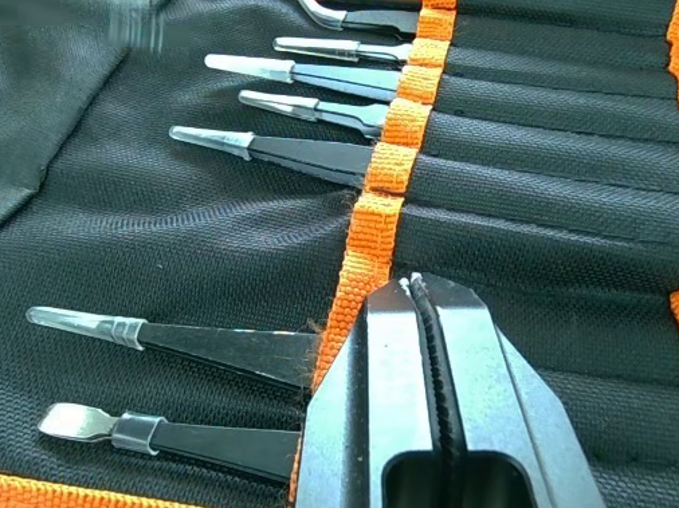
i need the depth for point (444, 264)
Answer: 4 inches
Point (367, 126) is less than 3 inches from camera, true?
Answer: no
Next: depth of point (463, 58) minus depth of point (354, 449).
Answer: 3 inches
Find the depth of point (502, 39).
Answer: 5 inches
